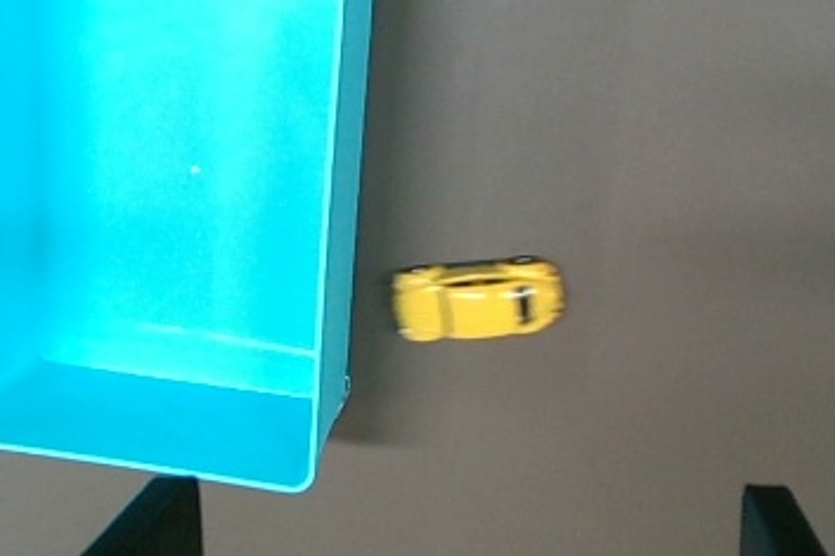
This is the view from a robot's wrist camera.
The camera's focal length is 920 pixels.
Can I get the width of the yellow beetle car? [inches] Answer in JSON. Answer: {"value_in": 1.9}
